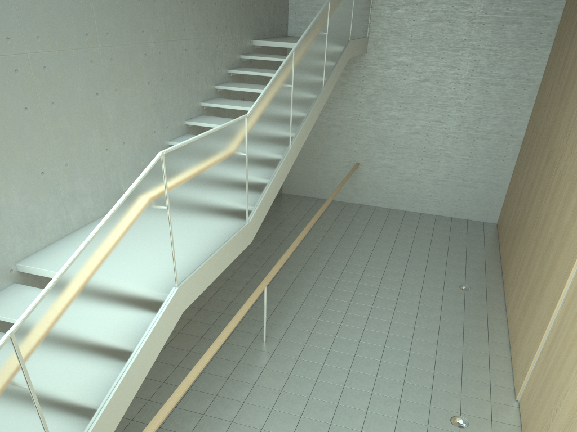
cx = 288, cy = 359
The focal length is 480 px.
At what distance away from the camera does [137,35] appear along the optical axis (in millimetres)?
5047

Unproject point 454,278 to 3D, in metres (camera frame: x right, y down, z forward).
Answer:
(2.71, -1.32, 7.82)

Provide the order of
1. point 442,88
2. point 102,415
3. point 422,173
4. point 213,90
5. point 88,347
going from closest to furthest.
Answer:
1. point 88,347
2. point 102,415
3. point 213,90
4. point 442,88
5. point 422,173

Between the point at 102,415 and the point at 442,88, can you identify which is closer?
the point at 102,415

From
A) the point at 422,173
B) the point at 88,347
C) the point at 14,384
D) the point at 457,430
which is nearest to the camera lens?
the point at 14,384

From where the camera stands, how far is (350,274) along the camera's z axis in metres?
7.76

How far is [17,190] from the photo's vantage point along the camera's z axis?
13.1 ft

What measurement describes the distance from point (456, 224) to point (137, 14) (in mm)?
7009

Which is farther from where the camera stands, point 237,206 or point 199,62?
point 199,62

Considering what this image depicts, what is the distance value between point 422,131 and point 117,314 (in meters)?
8.45

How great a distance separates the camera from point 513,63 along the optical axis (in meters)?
8.39

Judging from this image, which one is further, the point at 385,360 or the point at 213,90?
the point at 213,90

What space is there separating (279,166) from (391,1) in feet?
17.4

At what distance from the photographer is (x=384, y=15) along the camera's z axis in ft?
28.1

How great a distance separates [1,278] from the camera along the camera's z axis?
4.05 metres

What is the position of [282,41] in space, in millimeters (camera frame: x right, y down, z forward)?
(-104, -5093, 7674)

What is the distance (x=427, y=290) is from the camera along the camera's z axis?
7.44m

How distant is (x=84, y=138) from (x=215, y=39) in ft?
10.4

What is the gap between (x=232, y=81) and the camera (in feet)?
24.2

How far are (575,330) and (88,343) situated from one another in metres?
3.85

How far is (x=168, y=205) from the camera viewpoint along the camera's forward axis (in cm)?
340

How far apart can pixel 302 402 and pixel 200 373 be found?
1258 mm

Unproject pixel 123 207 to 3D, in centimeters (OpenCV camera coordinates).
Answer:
(-101, -93, 292)
